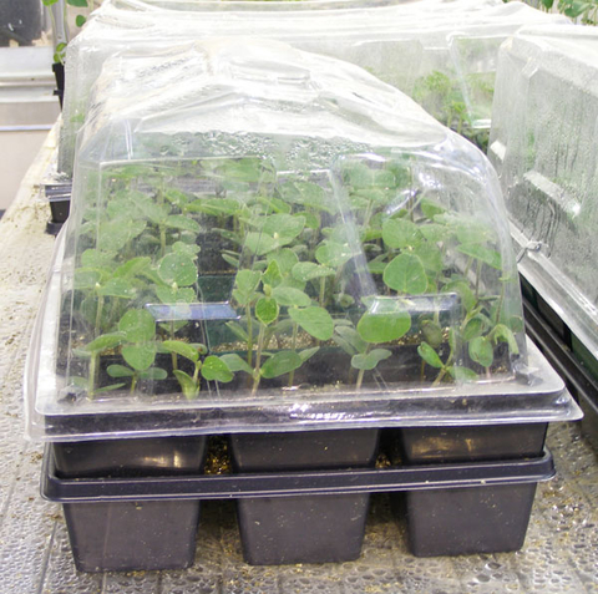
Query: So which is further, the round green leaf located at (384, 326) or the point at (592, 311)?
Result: The point at (592, 311)
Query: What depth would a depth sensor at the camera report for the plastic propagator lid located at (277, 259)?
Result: 683 millimetres
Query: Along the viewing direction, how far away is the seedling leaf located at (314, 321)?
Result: 655 millimetres
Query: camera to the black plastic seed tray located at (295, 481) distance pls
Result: 653 millimetres
